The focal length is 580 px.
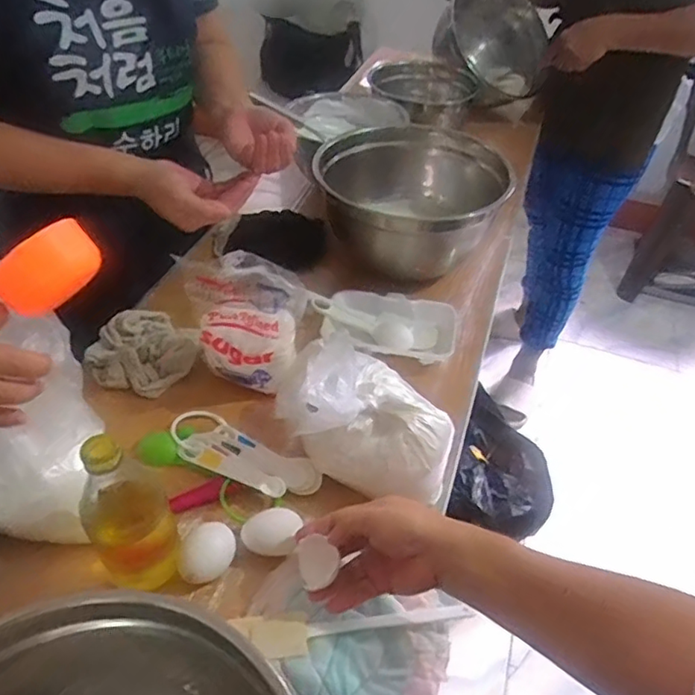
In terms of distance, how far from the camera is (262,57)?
7.549 ft

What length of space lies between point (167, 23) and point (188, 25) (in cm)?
4.4

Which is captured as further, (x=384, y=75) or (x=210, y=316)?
(x=384, y=75)

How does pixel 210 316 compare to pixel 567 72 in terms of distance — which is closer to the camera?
pixel 210 316

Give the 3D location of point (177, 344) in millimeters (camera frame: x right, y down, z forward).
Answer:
(-204, -3, 699)

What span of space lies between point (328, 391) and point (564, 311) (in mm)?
1207

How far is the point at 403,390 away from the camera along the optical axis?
1.948 ft

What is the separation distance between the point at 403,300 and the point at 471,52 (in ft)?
2.816

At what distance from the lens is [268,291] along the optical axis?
58.8 cm

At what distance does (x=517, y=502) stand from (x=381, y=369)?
0.811 meters

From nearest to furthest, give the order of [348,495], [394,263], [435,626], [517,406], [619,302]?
[435,626] < [348,495] < [394,263] < [517,406] < [619,302]

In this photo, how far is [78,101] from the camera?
0.636 m

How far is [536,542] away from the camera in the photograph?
1853 mm

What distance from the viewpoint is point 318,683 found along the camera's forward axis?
45.4cm

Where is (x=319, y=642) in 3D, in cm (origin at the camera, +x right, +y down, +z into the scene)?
(-2.3, 24.0, 47.6)

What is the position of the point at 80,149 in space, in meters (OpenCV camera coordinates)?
(-0.285, -0.212, 0.625)

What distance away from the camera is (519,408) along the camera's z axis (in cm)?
166.9

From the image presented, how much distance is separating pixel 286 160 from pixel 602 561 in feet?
5.750

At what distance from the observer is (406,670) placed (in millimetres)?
471

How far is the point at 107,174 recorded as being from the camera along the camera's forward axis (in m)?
0.630

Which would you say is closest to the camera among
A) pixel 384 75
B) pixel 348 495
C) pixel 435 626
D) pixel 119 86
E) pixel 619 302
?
pixel 435 626

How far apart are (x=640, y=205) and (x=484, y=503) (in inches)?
63.71
